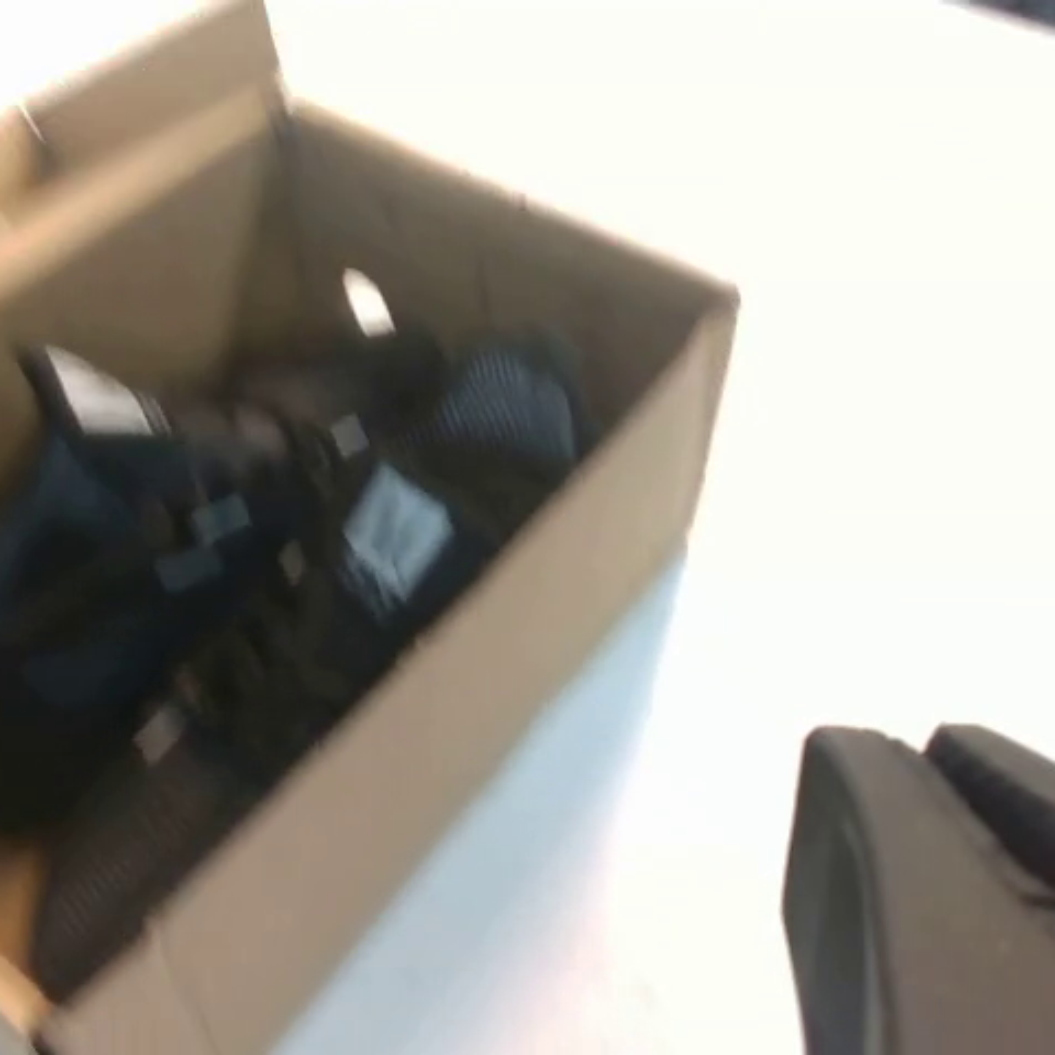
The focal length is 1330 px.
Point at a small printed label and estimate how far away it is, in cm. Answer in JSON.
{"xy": [398, 526], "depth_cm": 39.5}
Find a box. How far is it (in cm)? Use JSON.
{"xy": [165, 214], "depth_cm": 50.4}
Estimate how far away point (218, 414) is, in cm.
47.3
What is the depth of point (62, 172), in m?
0.681
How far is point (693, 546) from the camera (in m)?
0.540
